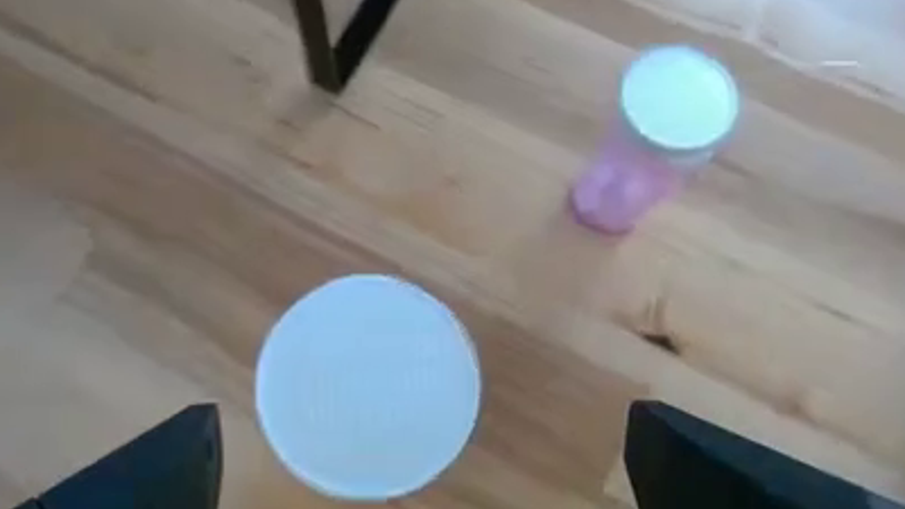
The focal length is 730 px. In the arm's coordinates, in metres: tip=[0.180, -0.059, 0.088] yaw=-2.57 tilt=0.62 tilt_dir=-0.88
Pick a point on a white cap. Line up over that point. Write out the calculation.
White cap: at (367, 374)
Spot straight below the gripper: (430, 447)
Error right in the image ≈ -0.012 m
Error up in the image ≈ 0.013 m
Image right, in the arm's axes = (cos(yaw), sin(yaw)) = (cos(-2.57), sin(-2.57)) = (-0.841, -0.541)
Image up, in the arm's axes = (-sin(yaw), cos(yaw)) = (0.541, -0.841)
Move = error right * image right + error up * image up = -0.012 * (-0.841, -0.541) + 0.013 * (0.541, -0.841) = (0.017, -0.004) m
Goal = tip + move = (0.180, -0.059) + (0.017, -0.004) = (0.197, -0.063) m
Distance to move = sqrt(0.017^2 + (-0.004)^2) = 0.017 m
Lined up to begin with (within 0.02 m)? 0.017 < 0.02, so yes
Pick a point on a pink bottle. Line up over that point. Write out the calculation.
Pink bottle: at (664, 136)
Spot straight below the gripper: (430, 447)
Error right in the image ≈ 0.054 m
Error up in the image ≈ 0.070 m
Image right, in the arm's axes = (cos(yaw), sin(yaw)) = (cos(-2.57), sin(-2.57)) = (-0.841, -0.541)
Image up, in the arm's axes = (-sin(yaw), cos(yaw)) = (0.541, -0.841)
Move = error right * image right + error up * image up = 0.054 * (-0.841, -0.541) + 0.070 * (0.541, -0.841) = (-0.008, -0.088) m
Goal = tip + move = (0.180, -0.059) + (-0.008, -0.088) = (0.172, -0.147) m
Distance to move = sqrt((-0.008)^2 + (-0.088)^2) = 0.088 m
Lined up to begin with (within 0.02 m)? 0.088 >= 0.02, so no
